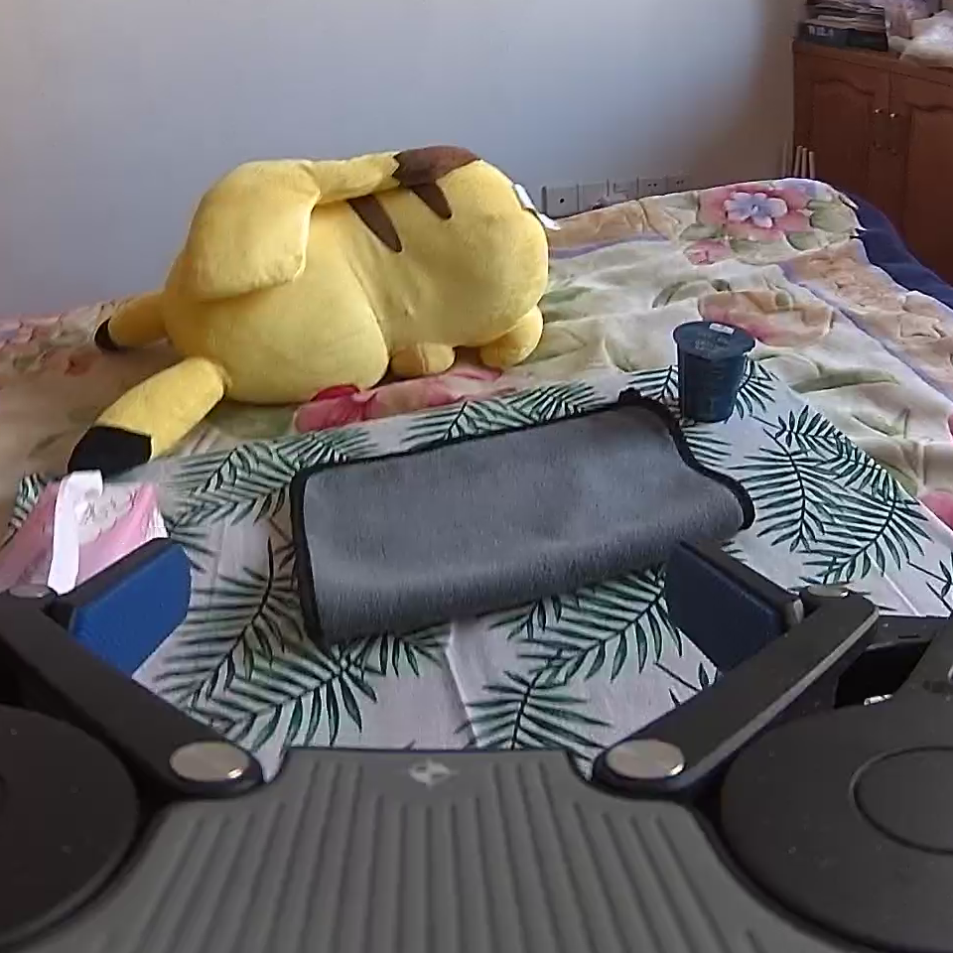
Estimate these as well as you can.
On which side should I place a label so it sits over the dark blue cup, left or right?
=> right
Between saying the dark blue cup is on the photo's right and saying it is on the photo's left, which is the mistake, the first or the second?
=> the second
